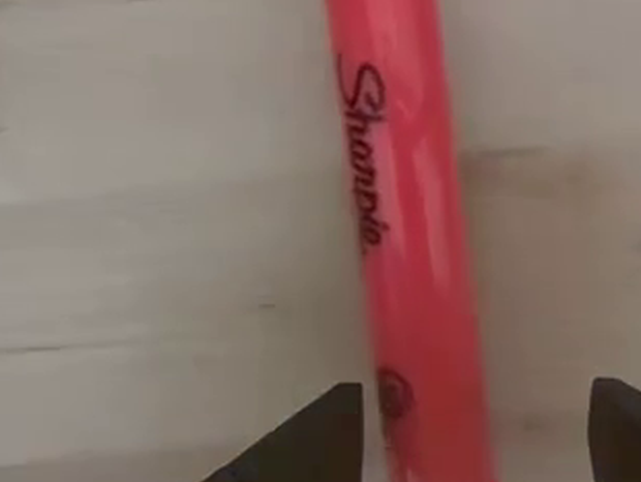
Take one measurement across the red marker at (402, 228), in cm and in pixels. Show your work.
Physical span: about 1.5 cm
Opposite edges: (358, 234), (461, 221)
Apparent span = sqrt((461 - 358)^2 + (234 - 221)^2) = 104 px
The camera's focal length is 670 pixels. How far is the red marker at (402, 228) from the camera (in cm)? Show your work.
Depth = focal length * physical span / apparent span = 670 * 1.5 / 104 = 9.7 cm
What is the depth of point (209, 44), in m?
0.11
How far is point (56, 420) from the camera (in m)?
0.12
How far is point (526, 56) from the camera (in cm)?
11.0
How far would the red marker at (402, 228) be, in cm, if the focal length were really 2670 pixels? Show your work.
Depth = focal length * physical span / apparent span = 2670 * 1.5 / 104 = 38.5 cm
